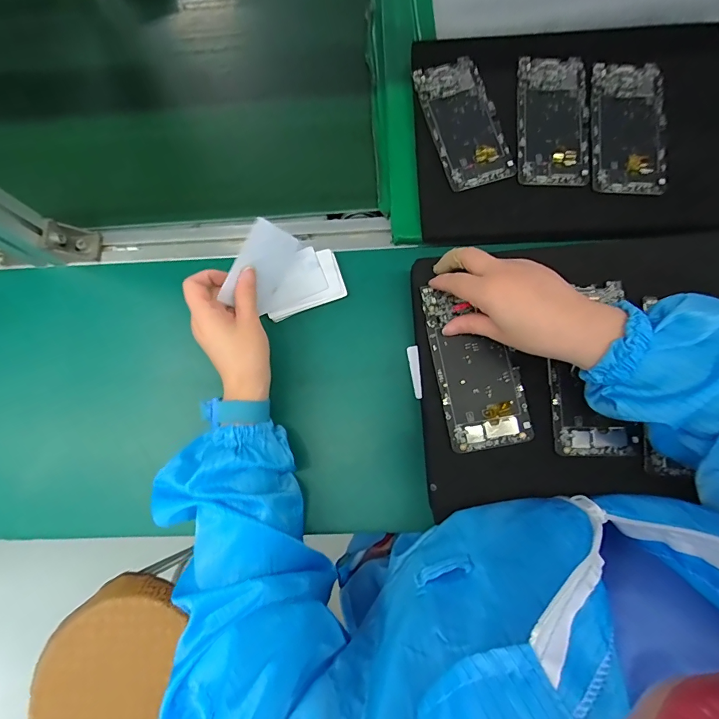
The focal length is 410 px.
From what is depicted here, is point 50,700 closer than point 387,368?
No

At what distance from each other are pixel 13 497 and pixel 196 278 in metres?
0.35

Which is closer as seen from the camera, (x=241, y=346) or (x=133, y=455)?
(x=241, y=346)

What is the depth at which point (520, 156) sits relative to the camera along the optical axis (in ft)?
1.45

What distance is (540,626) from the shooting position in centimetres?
18.6

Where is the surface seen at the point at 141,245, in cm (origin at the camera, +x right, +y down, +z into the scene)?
(-26.3, -13.8, 49.2)

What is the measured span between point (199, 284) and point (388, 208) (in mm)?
225

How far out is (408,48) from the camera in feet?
1.59

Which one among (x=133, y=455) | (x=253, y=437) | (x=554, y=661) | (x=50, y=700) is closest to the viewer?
(x=554, y=661)

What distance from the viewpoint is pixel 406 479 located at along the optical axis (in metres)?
0.44

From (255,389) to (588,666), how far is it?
11.47 inches

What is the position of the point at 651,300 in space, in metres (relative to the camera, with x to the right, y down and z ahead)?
(0.259, -0.052, 0.362)

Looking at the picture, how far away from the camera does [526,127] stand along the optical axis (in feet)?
1.48

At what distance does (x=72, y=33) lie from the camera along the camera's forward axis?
2.026ft

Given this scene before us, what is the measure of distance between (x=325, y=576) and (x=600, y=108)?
56.8 cm

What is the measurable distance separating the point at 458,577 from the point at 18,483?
489 mm

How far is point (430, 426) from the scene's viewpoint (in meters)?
0.38

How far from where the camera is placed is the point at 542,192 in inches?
16.94

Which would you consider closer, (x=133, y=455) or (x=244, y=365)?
(x=244, y=365)

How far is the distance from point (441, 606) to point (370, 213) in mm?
398

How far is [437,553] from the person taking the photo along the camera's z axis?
30.0cm

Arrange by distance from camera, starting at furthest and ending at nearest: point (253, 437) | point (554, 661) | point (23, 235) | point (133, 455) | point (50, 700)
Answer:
point (50, 700), point (133, 455), point (23, 235), point (253, 437), point (554, 661)

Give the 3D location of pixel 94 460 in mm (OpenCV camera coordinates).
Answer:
(-331, 125, 508)
